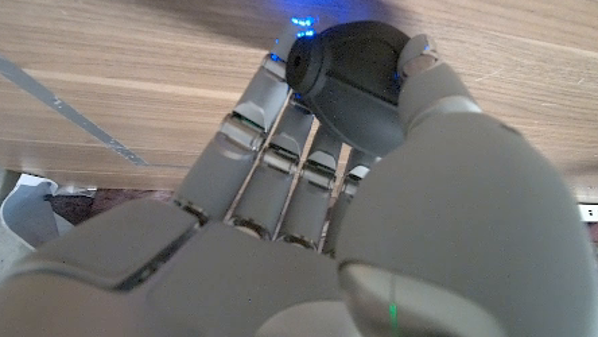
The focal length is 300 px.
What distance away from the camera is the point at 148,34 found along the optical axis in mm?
172

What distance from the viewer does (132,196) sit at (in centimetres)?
68.2

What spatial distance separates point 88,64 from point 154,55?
4.7cm

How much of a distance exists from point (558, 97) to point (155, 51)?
0.948 feet

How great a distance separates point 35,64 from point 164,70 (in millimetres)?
79

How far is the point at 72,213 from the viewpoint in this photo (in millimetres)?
670

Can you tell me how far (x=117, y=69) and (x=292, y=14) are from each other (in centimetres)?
12.9

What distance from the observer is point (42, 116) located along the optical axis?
0.293m

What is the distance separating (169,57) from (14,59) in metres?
0.100

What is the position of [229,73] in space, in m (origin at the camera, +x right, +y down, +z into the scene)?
(-0.045, -0.059, 0.206)

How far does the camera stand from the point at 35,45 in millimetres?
188

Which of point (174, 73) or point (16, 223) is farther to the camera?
point (16, 223)

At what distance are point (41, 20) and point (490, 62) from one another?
25.3 centimetres

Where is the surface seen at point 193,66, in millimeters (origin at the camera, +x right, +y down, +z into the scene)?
(-67, -60, 200)

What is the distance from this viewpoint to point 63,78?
224 millimetres

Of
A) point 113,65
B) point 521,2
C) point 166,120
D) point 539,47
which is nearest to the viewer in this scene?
point 521,2

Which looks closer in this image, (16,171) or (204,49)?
(204,49)

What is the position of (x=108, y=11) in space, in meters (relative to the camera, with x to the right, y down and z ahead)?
(-0.093, -0.072, 0.157)

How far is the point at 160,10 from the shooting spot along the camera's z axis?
15.4cm

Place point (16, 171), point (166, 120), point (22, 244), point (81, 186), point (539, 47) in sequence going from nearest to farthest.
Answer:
point (539, 47)
point (166, 120)
point (16, 171)
point (22, 244)
point (81, 186)

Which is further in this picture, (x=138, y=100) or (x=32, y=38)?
(x=138, y=100)

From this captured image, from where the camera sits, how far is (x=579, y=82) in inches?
7.75

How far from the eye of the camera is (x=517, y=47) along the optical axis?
165 millimetres
